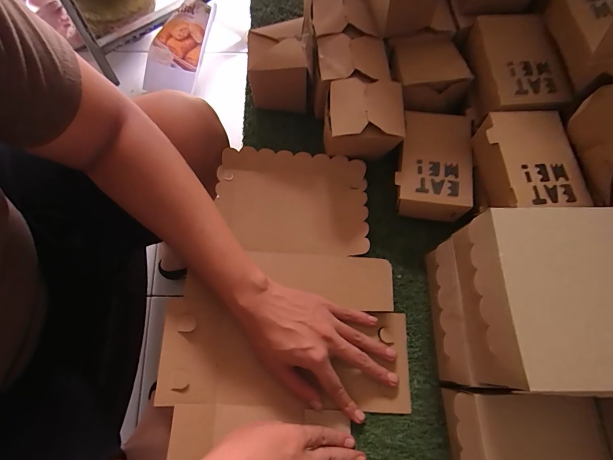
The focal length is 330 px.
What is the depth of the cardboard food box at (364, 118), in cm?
46.7
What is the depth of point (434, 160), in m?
0.449
